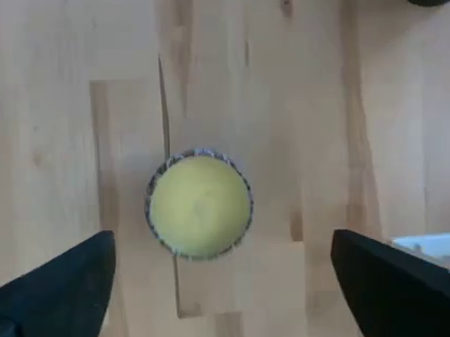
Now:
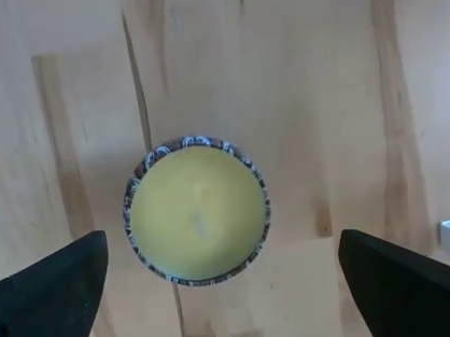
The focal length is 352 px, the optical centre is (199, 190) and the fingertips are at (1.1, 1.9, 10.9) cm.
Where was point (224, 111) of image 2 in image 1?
[226, 133]
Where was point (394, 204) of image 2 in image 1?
[355, 220]
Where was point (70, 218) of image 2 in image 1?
[101, 207]
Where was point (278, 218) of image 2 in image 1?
[259, 218]
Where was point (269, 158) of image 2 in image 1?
[259, 174]
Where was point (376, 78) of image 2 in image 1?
[344, 122]
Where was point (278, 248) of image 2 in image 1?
[258, 244]
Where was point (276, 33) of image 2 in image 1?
[270, 82]
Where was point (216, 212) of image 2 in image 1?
[213, 206]
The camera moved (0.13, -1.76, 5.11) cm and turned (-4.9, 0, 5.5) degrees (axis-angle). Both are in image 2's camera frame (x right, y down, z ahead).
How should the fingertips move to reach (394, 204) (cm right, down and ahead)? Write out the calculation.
Same point in image 1: (355, 220)
Lens distortion: small
With the camera's turn undone = (355, 220) rotated by (4.9, 0, -5.5) degrees = (355, 175)
Shift in x = 355 - 394 = -39 px
Pixels from centre = 355 - 199 = 156 px
Depth = (focal length * move right - pixels from centre * move ahead) / shift = (352 * 0.13 - 156 * 5.11) / (-39) = (45.76 - 797.16) / (-39) = -751.4 / (-39) = 19.3 cm
Right of the camera = (x - centre x) * depth / focal length = (394 - 199) * 19.3 / 352 = 10.7 cm
Down from the camera = (y - centre y) * depth / focal length = (204 - 190) * 19.3 / 352 = 0.8 cm
From the fingertips = (right, down, depth) - fingertips = (10.7, 0.8, 19.3) - (1.1, 1.9, 10.9) = (9.6, -1.1, 8.4) cm
Would closing now pinch that exact spot? no
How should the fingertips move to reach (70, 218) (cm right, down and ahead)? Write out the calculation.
Same point in image 1: (101, 207)
Lens distortion: small
With the camera's turn undone = (101, 207) rotated by (4.9, 0, -5.5) degrees = (102, 186)
Shift in x = 102 - 70 = 32 px
Pixels from centre = 102 - 199 = -97 px
Depth = (focal length * move right - pixels from centre * move ahead) / shift = (352 * 0.13 - (-97) * 5.11) / 32 = (45.76 - (-495.67)) / 32 = 541.43 / 32 = 16.9 cm
Right of the camera = (x - centre x) * depth / focal length = (70 - 199) * 16.9 / 352 = -6.2 cm
Down from the camera = (y - centre y) * depth / focal length = (218 - 190) * 16.9 / 352 = 1.3 cm
From the fingertips = (right, down, depth) - fingertips = (-6.2, 1.3, 16.9) - (1.1, 1.9, 10.9) = (-7.3, -0.6, 6.0) cm
Would closing now pinch that exact spot? no
